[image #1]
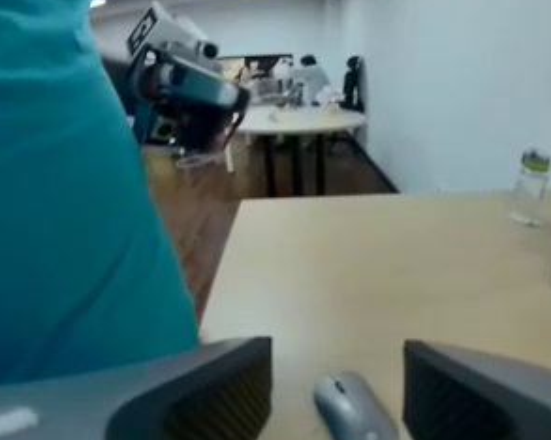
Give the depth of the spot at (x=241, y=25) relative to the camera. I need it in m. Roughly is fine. 4.2 m
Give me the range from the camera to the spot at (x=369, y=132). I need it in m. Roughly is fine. 2.8 m
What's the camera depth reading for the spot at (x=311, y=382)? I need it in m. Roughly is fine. 0.3 m
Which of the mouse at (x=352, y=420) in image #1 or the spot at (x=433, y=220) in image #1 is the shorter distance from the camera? The mouse at (x=352, y=420) in image #1
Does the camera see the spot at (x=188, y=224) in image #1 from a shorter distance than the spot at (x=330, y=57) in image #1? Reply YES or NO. YES
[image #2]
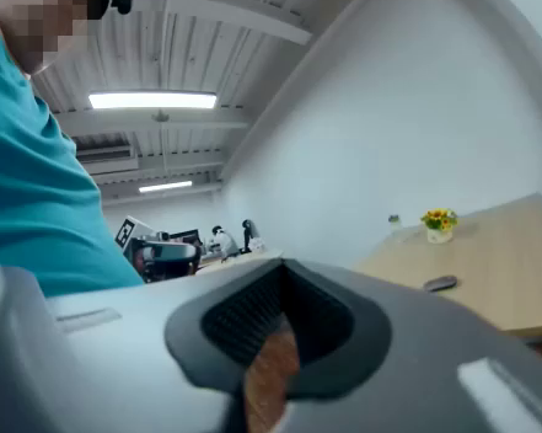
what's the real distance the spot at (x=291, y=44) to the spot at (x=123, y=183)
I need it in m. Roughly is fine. 4.8 m
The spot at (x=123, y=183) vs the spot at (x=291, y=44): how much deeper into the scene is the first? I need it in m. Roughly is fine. 2.5 m
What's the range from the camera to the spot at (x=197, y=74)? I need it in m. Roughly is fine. 1.7 m
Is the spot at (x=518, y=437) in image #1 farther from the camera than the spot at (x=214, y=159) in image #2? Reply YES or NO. NO
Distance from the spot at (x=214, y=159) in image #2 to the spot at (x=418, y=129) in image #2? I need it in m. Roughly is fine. 3.9 m
